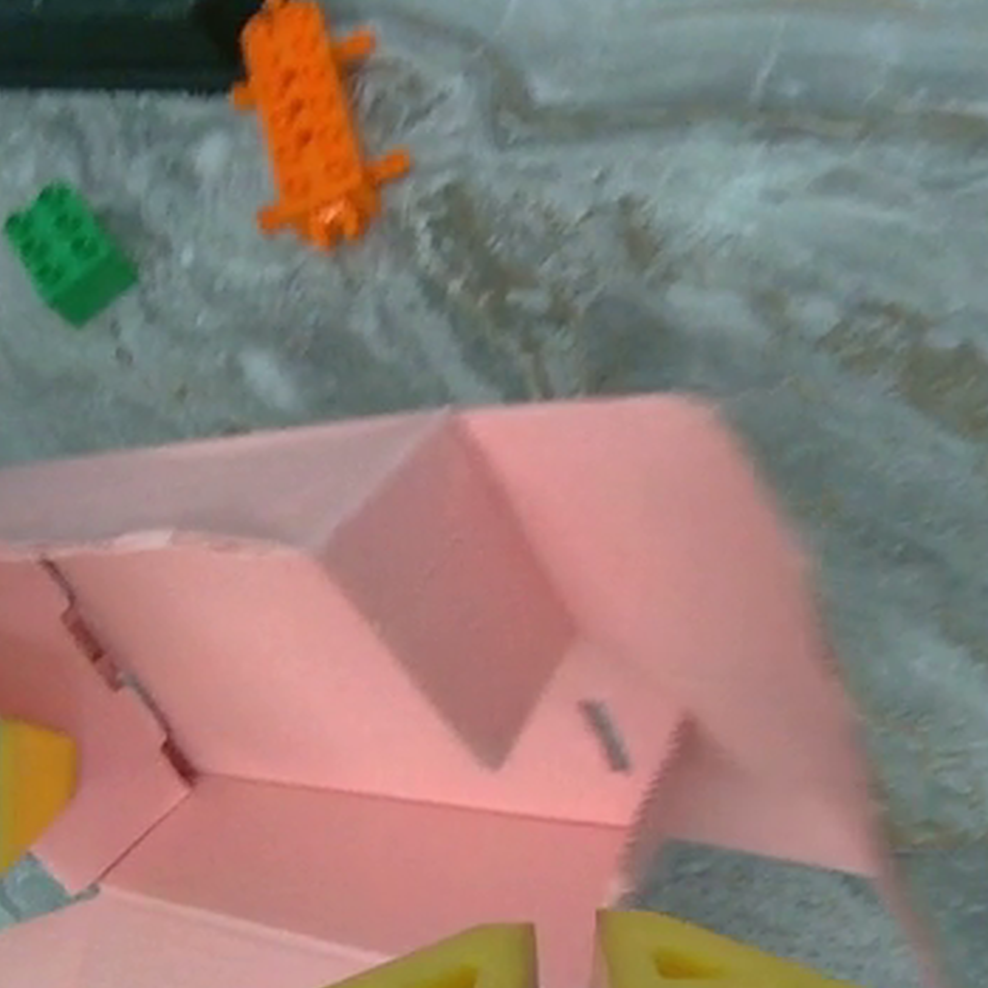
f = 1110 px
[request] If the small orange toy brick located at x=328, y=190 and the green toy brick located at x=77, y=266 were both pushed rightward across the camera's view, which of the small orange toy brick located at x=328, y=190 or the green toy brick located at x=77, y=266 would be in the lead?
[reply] the small orange toy brick
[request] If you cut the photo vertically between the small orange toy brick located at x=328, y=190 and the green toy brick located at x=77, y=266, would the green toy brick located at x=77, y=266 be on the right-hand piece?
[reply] no
